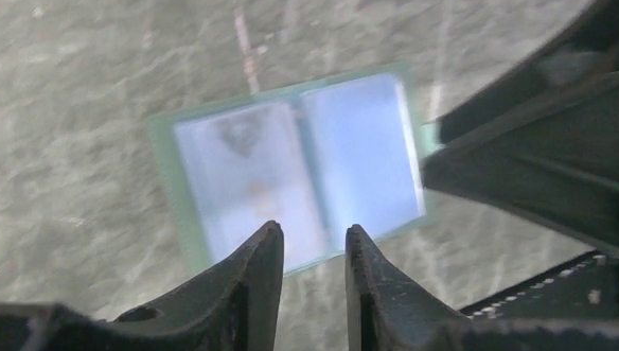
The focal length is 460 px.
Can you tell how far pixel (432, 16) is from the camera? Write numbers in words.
Two hundred ninety-three millimetres
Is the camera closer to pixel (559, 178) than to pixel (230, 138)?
Yes
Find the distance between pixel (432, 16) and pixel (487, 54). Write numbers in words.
Fifty-one millimetres
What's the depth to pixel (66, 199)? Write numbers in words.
Two hundred twenty-five millimetres
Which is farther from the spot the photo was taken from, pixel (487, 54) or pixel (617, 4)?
Pixel (487, 54)
